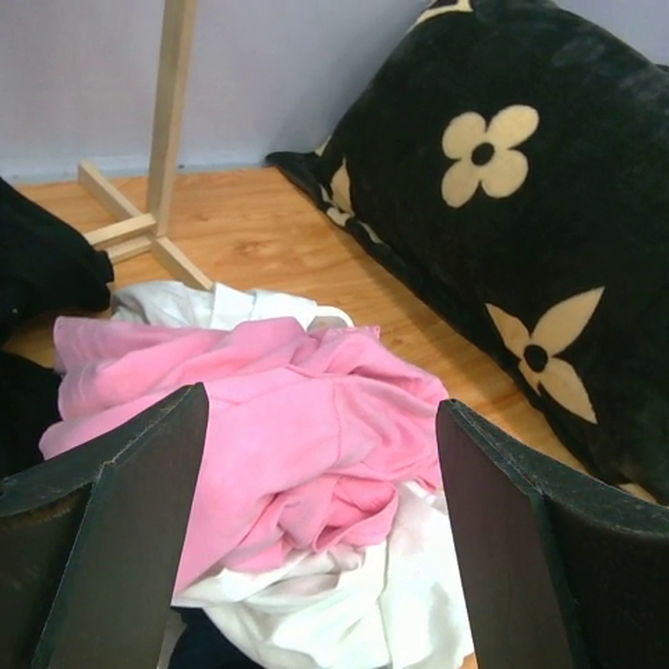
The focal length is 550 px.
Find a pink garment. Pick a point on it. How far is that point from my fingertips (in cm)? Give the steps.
Where the fingertips would meet: at (320, 407), depth: about 14.9 cm
Pink garment: at (322, 421), depth: about 29.1 cm
Ahead = object depth - fingertip depth = 29.1 - 14.9 = 14.2 cm
Right of the fingertips: about 0.0 cm
Down from the fingertips: about 2.5 cm
Straight-line distance = sqrt(ahead^2 + right^2 + down^2) = sqrt(14.2^2 + 0.0^2 + 2.5^2) = 14.4 cm
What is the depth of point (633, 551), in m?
0.055
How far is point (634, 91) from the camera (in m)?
0.514
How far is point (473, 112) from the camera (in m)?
0.569
